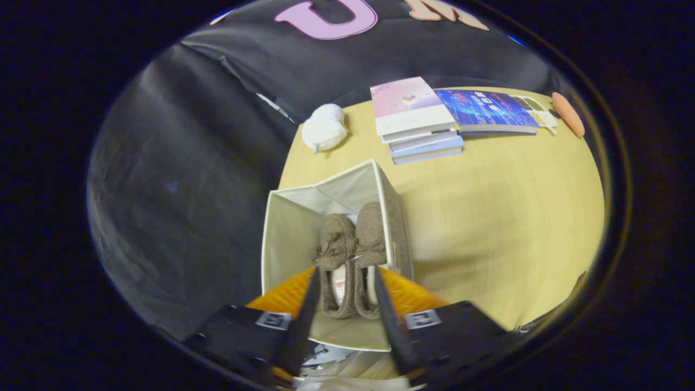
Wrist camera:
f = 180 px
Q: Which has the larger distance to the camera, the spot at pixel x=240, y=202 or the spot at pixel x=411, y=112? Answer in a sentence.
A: That would be the spot at pixel x=240, y=202.
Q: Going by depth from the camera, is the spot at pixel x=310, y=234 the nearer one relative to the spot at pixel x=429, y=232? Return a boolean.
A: false
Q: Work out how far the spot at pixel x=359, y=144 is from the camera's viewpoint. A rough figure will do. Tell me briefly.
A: Approximately 476 millimeters.
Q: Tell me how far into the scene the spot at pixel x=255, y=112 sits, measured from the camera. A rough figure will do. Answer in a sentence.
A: It's roughly 574 millimeters from the lens.
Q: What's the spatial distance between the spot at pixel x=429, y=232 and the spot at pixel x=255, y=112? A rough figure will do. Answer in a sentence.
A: My estimate is 786 millimeters.
